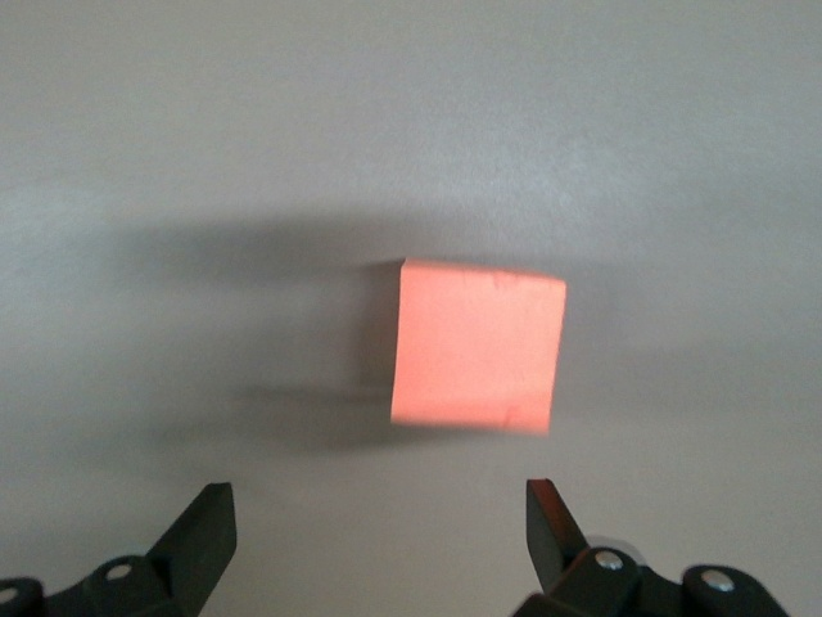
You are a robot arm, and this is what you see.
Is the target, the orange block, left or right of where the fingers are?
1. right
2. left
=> 1
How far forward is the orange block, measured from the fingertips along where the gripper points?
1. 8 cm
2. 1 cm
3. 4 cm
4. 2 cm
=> 3
